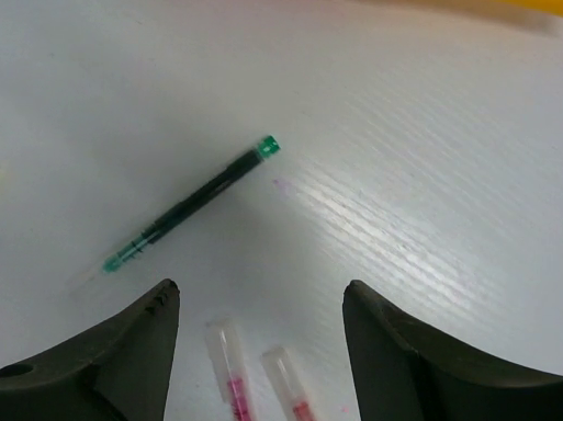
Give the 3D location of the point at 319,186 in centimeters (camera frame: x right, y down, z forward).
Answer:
(2.0, -1.2, 23.1)

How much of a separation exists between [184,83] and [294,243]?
0.103 metres

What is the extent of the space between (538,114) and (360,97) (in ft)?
0.311

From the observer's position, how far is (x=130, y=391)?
0.303ft

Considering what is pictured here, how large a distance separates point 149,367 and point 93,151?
15.5cm

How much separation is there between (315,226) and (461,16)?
0.133 meters

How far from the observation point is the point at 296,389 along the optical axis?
0.235 metres

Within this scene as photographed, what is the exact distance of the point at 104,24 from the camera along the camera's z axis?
22.5cm

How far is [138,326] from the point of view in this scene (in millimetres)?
100

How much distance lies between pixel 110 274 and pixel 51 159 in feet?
0.228

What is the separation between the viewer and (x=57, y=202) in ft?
0.747

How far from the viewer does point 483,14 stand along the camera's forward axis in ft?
0.754

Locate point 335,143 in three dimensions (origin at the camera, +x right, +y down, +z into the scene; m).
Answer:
(0.028, -0.036, 0.230)

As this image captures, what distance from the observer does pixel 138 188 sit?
0.229 metres

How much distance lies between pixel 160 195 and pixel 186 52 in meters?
0.077

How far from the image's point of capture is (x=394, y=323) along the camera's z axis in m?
0.101

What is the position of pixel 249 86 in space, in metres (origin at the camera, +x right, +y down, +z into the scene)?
(-0.017, -0.065, 0.228)

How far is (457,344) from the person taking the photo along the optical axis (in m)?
0.088
